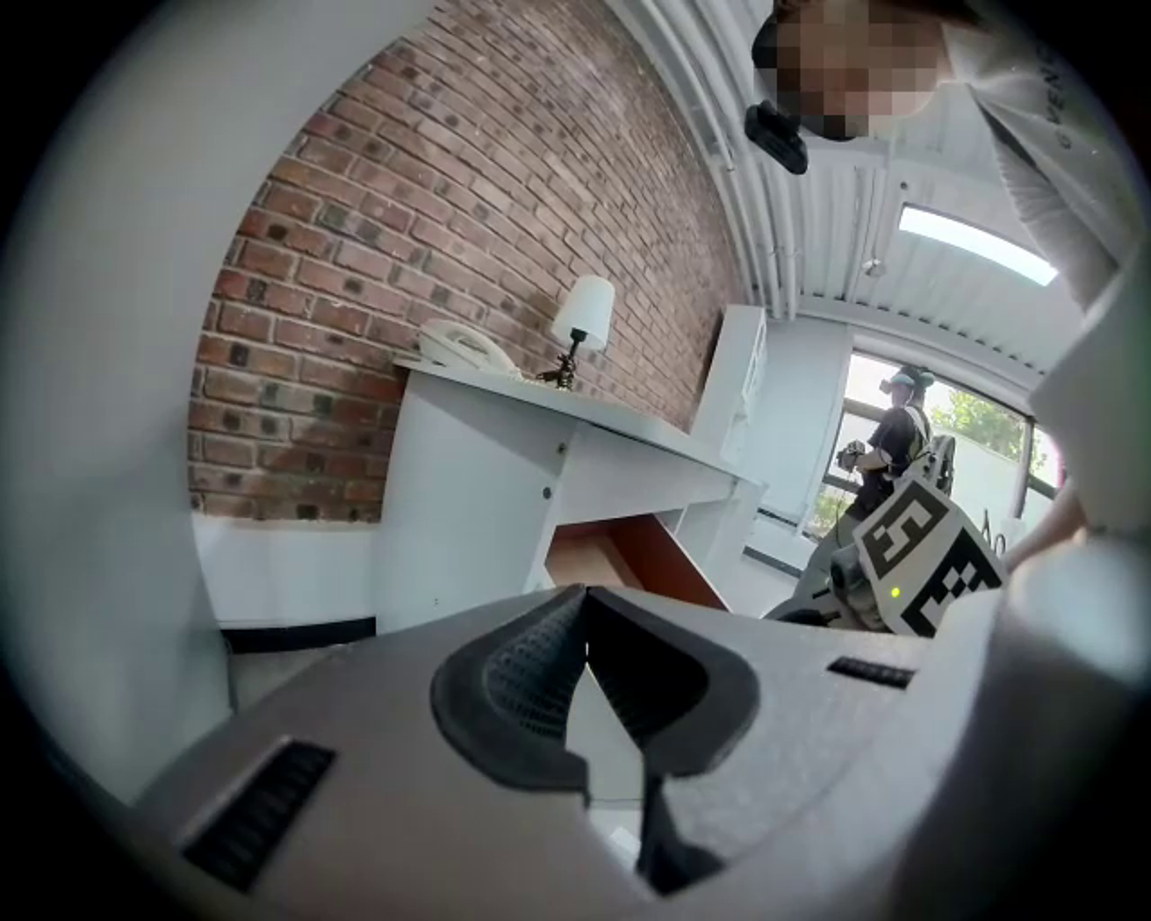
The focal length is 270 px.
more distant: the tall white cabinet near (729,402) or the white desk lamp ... tall white cabinet
